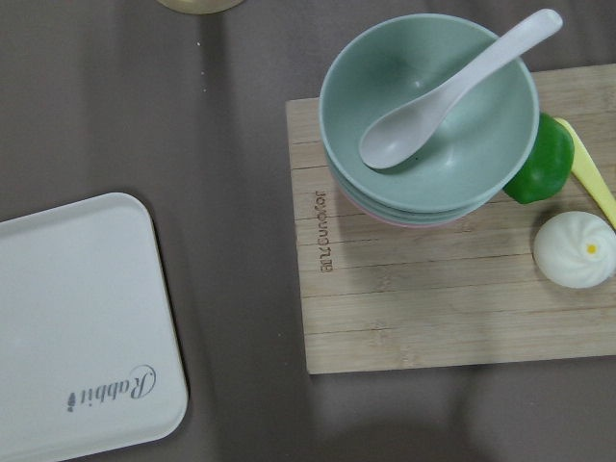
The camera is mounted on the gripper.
distance from camera to the wooden board at (423, 289)? (Unit: m) Just the number.

0.366

Is it more than 0.66 metres from the camera to the spot at (214, 95)?

no

what is distance of the spot at (509, 446) to the camera
(Unit: m) Just the number.

0.357

Depth of the spot at (522, 410) from the viewer? (Unit: m) Just the number.

0.358

The spot at (544, 335) — depth? (Unit: m) Just the number.

0.354

What depth does the camera see the spot at (597, 209) at? (Unit: m) Just the number.

0.358

Quick one: depth of the spot at (573, 182)? (Unit: m) Just the number.

0.362

For the log: distance between the spot at (544, 335) and the wooden board at (423, 289)? (Unit: m) Just the number.

0.100

